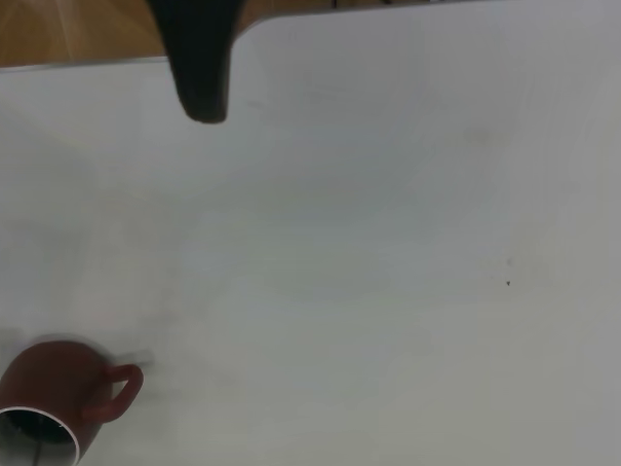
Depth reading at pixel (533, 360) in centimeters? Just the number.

58.6

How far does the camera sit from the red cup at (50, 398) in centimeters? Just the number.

51.9

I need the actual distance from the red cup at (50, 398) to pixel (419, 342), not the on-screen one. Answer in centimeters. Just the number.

31.9

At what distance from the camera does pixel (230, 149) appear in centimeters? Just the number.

49.1

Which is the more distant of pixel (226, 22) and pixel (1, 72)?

pixel (1, 72)

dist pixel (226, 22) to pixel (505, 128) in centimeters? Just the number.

42.5

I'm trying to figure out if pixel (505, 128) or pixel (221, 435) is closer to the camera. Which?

pixel (505, 128)

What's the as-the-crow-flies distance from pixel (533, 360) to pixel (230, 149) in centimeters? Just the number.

33.7

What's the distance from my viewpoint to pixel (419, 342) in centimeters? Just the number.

57.7

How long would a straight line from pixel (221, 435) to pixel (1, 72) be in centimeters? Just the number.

38.3

